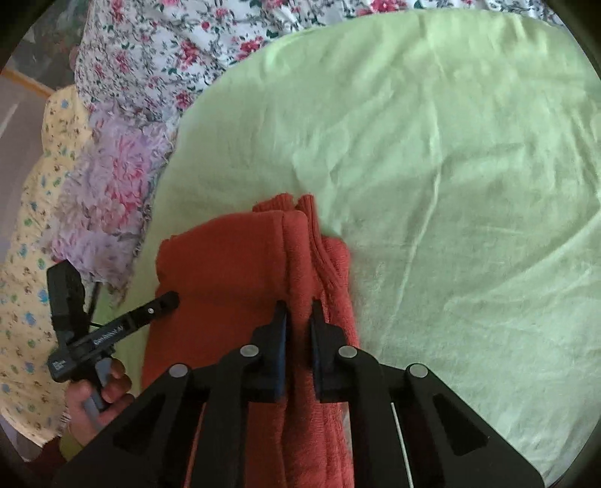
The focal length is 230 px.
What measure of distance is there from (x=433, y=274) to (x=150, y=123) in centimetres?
50.2

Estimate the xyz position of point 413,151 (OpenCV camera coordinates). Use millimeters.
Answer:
(68, -58, 116)

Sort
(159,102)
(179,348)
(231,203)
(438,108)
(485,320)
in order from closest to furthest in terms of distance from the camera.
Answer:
(485,320) < (438,108) < (179,348) < (231,203) < (159,102)

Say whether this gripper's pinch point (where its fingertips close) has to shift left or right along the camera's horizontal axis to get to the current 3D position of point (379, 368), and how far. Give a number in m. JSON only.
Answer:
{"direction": "right", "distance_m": 0.026}

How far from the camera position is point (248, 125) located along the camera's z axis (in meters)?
0.21

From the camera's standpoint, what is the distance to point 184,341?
0.17 m

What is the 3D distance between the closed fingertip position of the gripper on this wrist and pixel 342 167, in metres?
0.10

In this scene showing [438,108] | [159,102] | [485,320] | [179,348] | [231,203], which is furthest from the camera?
[159,102]

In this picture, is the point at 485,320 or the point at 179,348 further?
the point at 179,348

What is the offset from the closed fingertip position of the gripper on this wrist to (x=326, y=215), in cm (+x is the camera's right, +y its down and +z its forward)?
(1.6, -5.8, 1.7)

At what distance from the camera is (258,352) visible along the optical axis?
75 mm

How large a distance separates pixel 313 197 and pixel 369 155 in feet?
0.15

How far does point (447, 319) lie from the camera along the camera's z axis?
0.09 m

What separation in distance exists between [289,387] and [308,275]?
0.06 m

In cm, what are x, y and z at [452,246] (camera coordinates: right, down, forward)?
(7.7, -0.1, 9.9)

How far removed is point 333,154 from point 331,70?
0.08 m

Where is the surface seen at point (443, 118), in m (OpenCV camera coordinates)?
(0.088, -0.079, 0.104)

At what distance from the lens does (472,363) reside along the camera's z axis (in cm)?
7.8

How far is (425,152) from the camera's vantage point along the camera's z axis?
112 mm

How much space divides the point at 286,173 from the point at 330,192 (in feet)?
0.15

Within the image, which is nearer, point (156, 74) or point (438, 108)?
point (438, 108)

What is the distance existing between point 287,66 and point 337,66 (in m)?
0.06

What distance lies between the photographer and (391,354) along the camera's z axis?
104 millimetres

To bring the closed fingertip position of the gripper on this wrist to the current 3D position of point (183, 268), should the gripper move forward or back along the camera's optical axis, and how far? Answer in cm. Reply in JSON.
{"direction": "forward", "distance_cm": 5.7}

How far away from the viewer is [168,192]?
315mm

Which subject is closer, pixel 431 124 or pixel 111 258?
pixel 431 124

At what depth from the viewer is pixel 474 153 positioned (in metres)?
0.09
